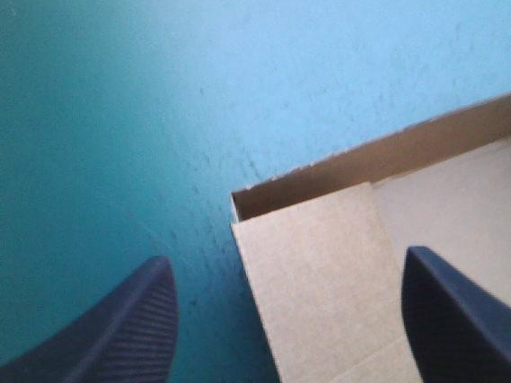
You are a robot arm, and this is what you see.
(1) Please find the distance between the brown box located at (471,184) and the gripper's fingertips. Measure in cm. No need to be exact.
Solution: 26
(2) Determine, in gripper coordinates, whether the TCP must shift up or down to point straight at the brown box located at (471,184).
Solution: down
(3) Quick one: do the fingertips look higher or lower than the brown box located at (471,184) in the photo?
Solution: lower
